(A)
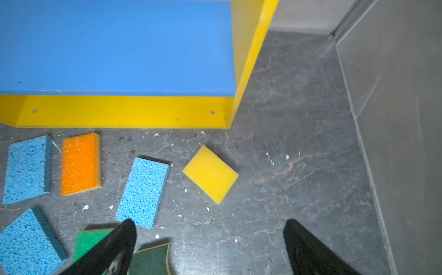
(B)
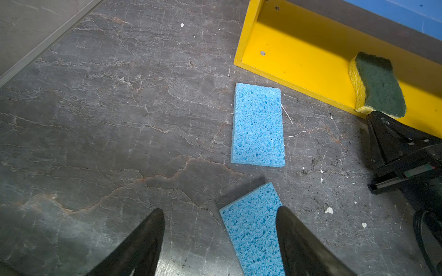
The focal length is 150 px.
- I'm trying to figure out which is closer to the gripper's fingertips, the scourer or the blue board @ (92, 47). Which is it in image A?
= scourer
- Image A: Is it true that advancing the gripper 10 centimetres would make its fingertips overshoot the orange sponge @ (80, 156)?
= no
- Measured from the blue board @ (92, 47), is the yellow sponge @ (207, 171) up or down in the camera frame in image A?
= down
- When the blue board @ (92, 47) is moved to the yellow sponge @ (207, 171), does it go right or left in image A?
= right
